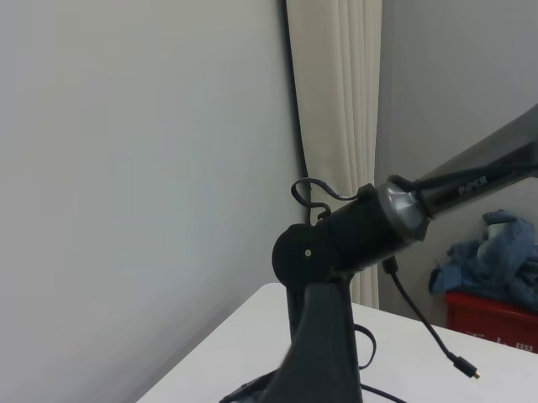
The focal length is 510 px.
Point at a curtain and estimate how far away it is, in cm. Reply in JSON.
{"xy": [335, 102], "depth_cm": 126.7}
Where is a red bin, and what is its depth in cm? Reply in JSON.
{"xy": [497, 319], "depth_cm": 155.6}
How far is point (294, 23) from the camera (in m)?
1.237
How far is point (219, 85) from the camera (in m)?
1.048
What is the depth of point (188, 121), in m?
0.978
